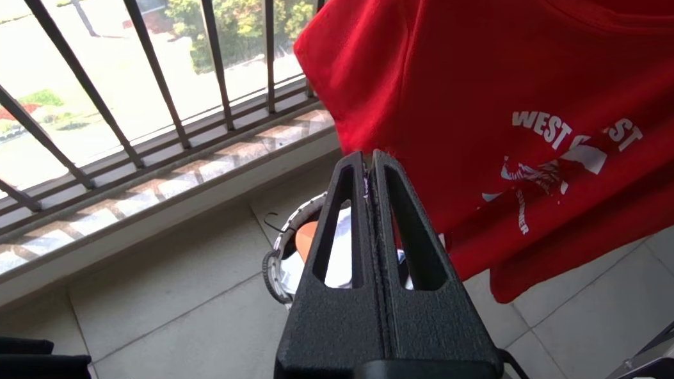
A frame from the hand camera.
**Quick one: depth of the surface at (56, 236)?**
About 3.7 feet from the camera.

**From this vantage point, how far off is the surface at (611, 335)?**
I'd say 4.6 feet.

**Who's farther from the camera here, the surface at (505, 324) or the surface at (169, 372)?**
The surface at (505, 324) is the farther one.

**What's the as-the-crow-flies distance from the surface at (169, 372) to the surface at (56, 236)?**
1.6 feet or so.

